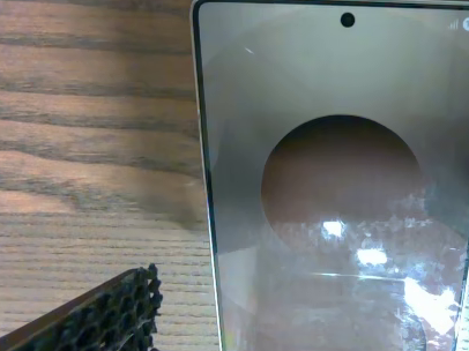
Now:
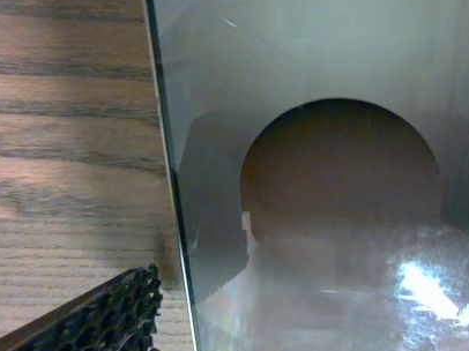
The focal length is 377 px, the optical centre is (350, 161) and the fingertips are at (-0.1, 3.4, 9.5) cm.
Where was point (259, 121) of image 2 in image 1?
[278, 132]
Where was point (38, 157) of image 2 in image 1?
[95, 162]
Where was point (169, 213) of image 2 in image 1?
[201, 207]
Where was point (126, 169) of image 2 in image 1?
[166, 172]
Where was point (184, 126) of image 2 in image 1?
[218, 135]
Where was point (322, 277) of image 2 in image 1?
[326, 261]
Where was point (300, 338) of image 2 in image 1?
[308, 316]
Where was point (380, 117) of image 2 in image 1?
[374, 129]
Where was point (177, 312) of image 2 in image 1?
[203, 296]
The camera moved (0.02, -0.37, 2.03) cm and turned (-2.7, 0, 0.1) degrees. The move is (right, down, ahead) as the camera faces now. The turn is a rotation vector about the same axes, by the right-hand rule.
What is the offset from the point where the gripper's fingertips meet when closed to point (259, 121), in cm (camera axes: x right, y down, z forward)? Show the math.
Match in image 1: (278, 132)
Lens distortion: small
Corrected for the turn = (278, 132) rotated by (2.7, 0, -0.1) degrees = (278, 114)
Parallax in x = 278 - 259 = 19 px
Pixels from centre = 278 - 350 = -72 px
Depth = (focal length * move right - pixels from centre * move ahead) / parallax = (377 * 0.02 - (-72) * 2.03) / 19 = (7.54 - (-146.16)) / 19 = 153.7 / 19 = 8.1 cm
Right of the camera = (x - centre x) * depth / focal length = (259 - 350) * 8.1 / 377 = -2.0 cm
Down from the camera = (y - centre y) * depth / focal length = (121 - 161) * 8.1 / 377 = -0.9 cm
Offset = (right, down, depth) - fingertips = (-2.0, -0.9, 8.1) - (-0.1, 3.4, 9.5) = (-1.9, -4.3, -1.4) cm
Would the fingertips close on that exact spot? no
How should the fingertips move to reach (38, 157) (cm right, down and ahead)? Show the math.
Match in image 1: (95, 162)
Lens distortion: small
Corrected for the turn = (95, 162) rotated by (2.7, 0, -0.1) degrees = (95, 145)
Parallax in x = 95 - 38 = 57 px
Pixels from centre = 95 - 350 = -255 px
Depth = (focal length * move right - pixels from centre * move ahead) / parallax = (377 * 0.02 - (-255) * 2.03) / 57 = (7.54 - (-517.65)) / 57 = 525.19 / 57 = 9.2 cm
Right of the camera ~ -7.8 cm
Down from the camera ~ -0.1 cm
Offset = (right, down, depth) - fingertips = (-7.8, -0.1, 9.2) - (-0.1, 3.4, 9.5) = (-7.7, -3.5, -0.3) cm
Would the fingertips close on that exact spot? no
